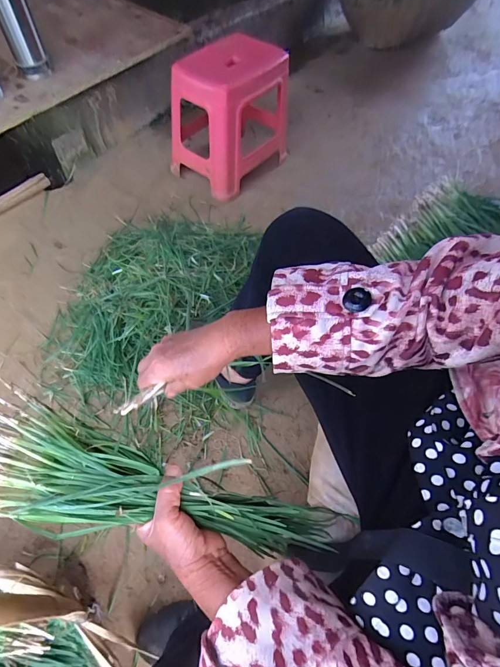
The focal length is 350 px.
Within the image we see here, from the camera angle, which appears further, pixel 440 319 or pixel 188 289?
pixel 188 289

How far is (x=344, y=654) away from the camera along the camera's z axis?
0.251 meters

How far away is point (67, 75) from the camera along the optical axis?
3.776ft

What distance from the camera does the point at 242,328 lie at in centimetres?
36.4

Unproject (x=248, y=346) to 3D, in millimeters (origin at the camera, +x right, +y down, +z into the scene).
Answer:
(-4, 16, 368)

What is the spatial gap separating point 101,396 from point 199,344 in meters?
0.552

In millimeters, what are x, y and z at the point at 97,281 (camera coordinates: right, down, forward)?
(-410, -132, 924)

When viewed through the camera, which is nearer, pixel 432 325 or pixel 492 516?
pixel 492 516

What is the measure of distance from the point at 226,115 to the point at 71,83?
48.3cm

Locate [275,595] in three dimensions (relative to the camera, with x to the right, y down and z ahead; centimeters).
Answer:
(2.2, 23.5, 29.4)

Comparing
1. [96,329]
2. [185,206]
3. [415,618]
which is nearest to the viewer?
[415,618]

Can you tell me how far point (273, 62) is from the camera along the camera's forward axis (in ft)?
3.675

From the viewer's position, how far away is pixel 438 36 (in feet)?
6.373

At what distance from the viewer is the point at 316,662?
246 mm

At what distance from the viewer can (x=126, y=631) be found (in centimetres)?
55.5

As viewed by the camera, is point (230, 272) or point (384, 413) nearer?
point (384, 413)

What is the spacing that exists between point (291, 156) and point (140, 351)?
0.983m

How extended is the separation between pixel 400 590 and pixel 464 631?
0.307 feet

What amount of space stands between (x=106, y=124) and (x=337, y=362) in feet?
4.554

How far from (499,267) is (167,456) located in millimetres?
670

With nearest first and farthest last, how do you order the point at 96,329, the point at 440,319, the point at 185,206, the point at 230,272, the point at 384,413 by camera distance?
the point at 440,319
the point at 384,413
the point at 96,329
the point at 230,272
the point at 185,206

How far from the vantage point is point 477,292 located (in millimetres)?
303

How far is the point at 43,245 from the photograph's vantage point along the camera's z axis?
1068mm
